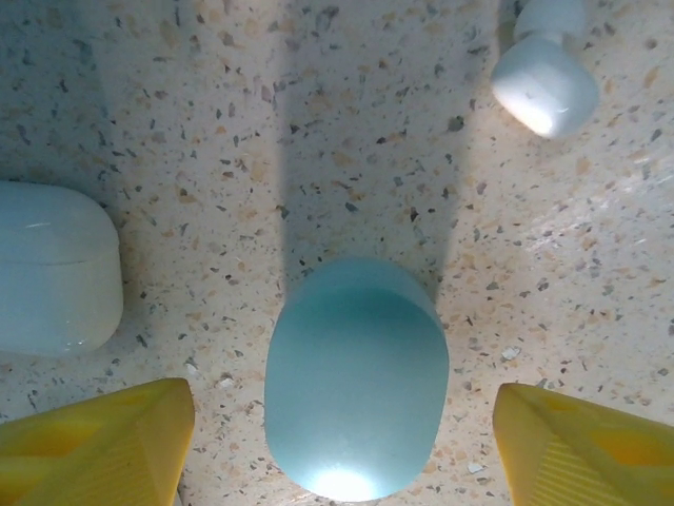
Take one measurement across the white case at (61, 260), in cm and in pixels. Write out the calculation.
Actual size ≈ 4.1 cm
Edge pixels: (61, 187), (61, 355)
Size in pixels = 355 − 187 = 168 px
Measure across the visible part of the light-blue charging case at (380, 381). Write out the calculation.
Actual size ≈ 3.9 cm
Edge pixels: (267, 369), (446, 389)
Size in pixels = √((446 − 267)² + (389 − 369)²) = 180 px
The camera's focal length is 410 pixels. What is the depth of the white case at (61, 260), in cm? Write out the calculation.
Distance from the camera = focal length × actual size / size in pixels = 410 × 4.1 / 168 = 10.0 cm
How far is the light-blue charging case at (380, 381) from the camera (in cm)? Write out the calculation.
Distance from the camera = focal length × actual size / size in pixels = 410 × 3.9 / 180 = 8.9 cm
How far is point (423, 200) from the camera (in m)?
0.099
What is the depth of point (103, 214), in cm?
10.1
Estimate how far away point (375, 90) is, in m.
0.092
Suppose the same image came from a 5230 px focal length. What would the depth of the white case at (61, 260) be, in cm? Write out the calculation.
Distance from the camera = focal length × actual size / size in pixels = 5230 × 4.1 / 168 = 127.6 cm
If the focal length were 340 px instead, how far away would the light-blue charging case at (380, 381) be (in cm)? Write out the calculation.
Distance from the camera = focal length × actual size / size in pixels = 340 × 3.9 / 180 = 7.4 cm
